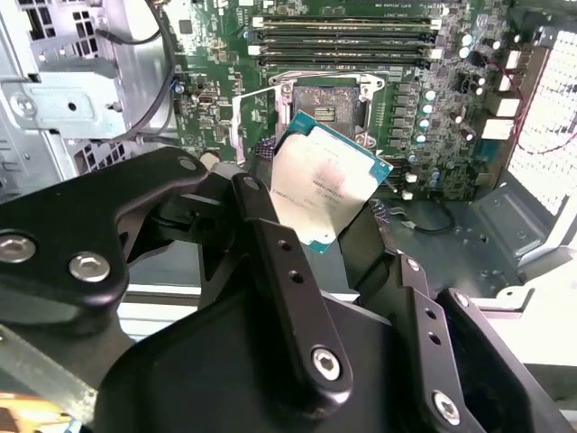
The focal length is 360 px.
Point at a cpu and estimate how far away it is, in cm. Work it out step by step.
Pixel: (326, 186)
Opposite edges: (273, 158), (359, 211)
Size in pixels = √((359 - 273)² + (211 - 158)²) = 101 px
Physical size ≈ 4.2 cm
Depth = focal length · physical size / size in pixels = 360 · 4.2 / 101 = 15.0 cm
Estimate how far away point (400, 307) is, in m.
0.097
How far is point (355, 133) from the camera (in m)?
0.340
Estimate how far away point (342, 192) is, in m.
0.146
